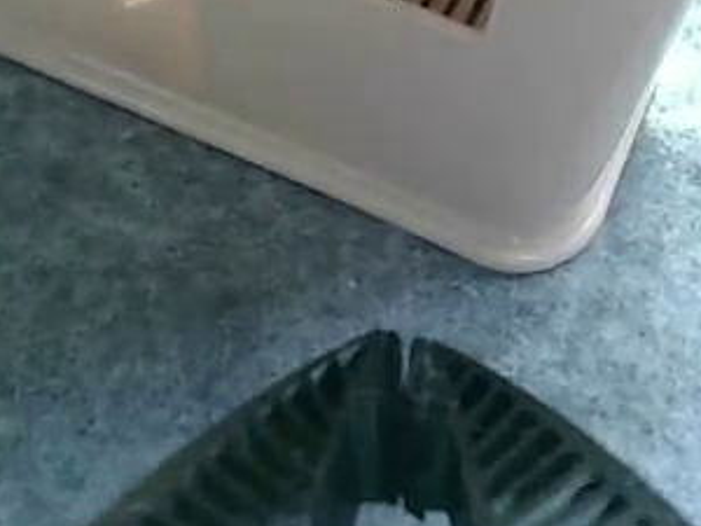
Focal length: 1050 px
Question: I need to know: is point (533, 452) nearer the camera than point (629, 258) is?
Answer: yes

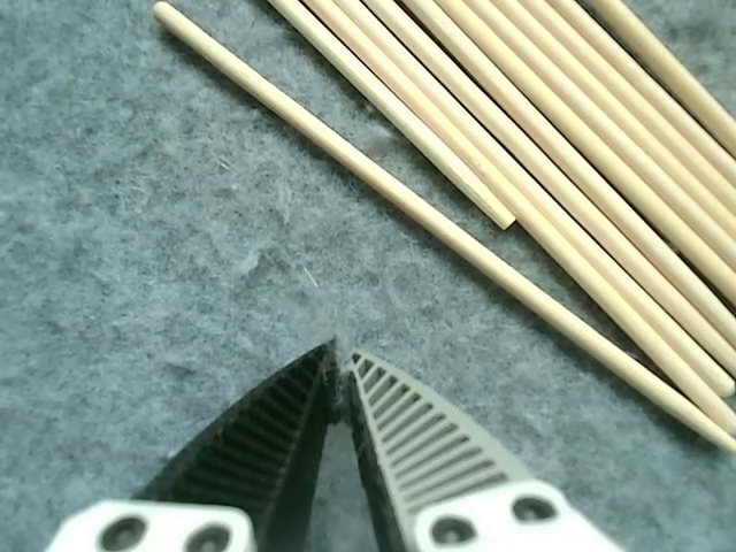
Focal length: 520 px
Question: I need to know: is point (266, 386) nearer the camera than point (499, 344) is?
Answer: yes

